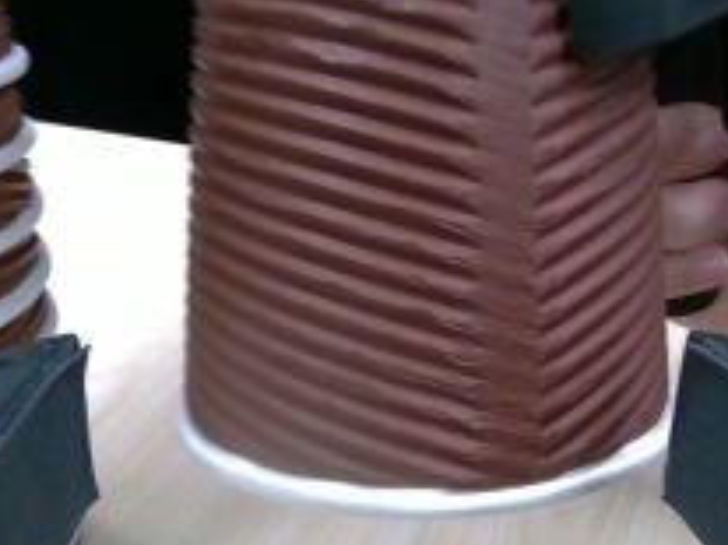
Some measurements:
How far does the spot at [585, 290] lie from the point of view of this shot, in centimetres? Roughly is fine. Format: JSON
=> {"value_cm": 11}
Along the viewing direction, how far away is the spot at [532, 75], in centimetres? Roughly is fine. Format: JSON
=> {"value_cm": 10}
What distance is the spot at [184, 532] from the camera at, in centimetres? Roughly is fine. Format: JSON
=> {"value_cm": 21}
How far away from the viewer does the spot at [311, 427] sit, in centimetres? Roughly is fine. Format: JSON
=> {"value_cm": 11}
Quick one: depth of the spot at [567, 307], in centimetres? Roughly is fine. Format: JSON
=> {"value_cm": 10}
